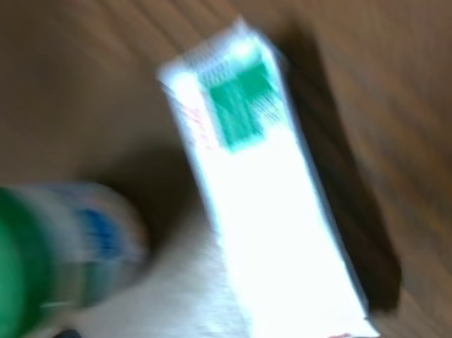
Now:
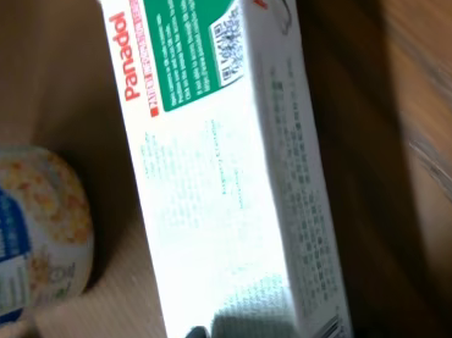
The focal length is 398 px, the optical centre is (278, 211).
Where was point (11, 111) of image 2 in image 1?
[57, 160]
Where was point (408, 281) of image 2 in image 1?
[361, 234]
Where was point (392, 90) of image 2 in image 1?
[346, 145]
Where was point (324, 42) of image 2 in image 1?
[310, 122]
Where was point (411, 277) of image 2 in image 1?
[362, 232]
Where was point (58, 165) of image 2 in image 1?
[120, 195]
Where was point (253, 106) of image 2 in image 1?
[296, 156]
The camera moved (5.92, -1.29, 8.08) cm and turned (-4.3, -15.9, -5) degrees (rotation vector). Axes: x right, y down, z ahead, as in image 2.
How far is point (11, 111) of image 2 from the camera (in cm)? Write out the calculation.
Match in image 1: (57, 160)
Lens distortion: small
Without the rotation = (57, 160) rotated by (4.3, 15.9, 5) degrees = (189, 123)
Shift in x = 189 - 11 = 178 px
Pixels from centre = 189 - 278 = -89 px
Depth = (focal length * move right - pixels from centre * move ahead) / shift = (398 * 5.92 - (-89) * 8.08) / 178 = (2356.16 - (-719.12)) / 178 = 3075.28 / 178 = 17.3 cm
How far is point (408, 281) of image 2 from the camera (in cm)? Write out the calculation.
Match in image 1: (361, 234)
Lens distortion: small
Without the rotation = (361, 234) rotated by (4.3, 15.9, 5) degrees = (485, 218)
Shift in x = 485 - 408 = 77 px
Pixels from centre = 485 - 278 = 207 px
Depth = (focal length * move right - pixels from centre * move ahead) / shift = (398 * 5.92 - 207 * 8.08) / 77 = (2356.16 - 1672.56) / 77 = 683.6 / 77 = 8.9 cm
